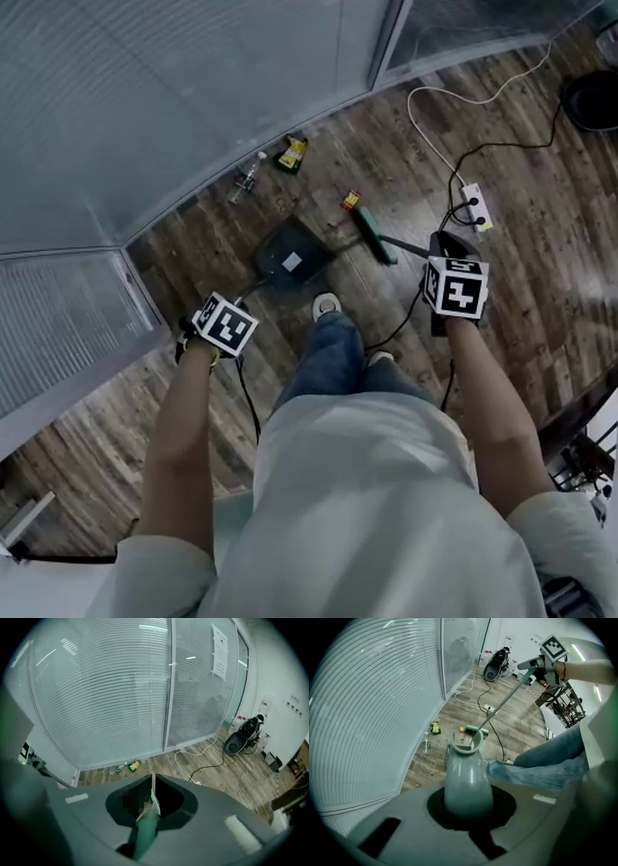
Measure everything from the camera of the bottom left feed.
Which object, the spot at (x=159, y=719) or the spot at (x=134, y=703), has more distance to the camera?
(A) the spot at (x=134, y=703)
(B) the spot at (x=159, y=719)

(B) the spot at (x=159, y=719)

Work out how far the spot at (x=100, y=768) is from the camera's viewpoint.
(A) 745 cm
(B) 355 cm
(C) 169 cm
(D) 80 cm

(D) 80 cm

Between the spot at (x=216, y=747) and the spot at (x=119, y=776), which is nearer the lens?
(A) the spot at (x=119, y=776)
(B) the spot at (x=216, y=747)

(A) the spot at (x=119, y=776)

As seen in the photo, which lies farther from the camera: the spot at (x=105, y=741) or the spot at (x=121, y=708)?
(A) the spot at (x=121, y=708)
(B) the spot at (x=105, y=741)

(B) the spot at (x=105, y=741)

